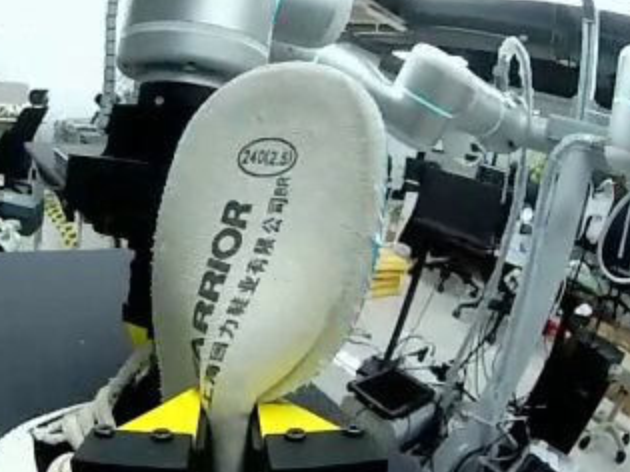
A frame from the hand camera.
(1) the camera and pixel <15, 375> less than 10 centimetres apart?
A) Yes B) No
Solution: B) No
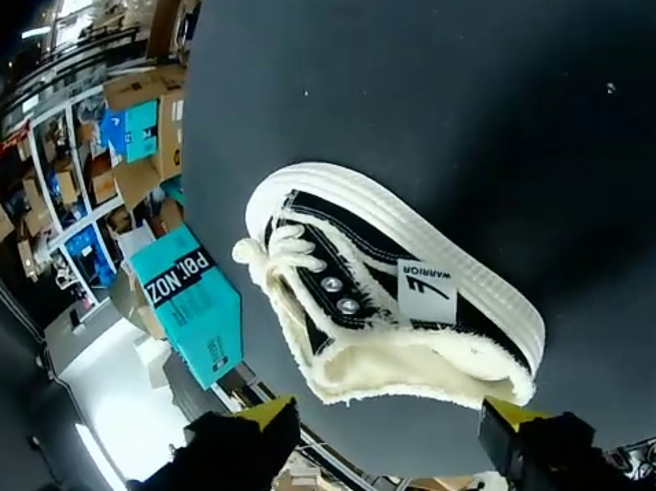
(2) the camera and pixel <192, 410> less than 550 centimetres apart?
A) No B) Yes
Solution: B) Yes
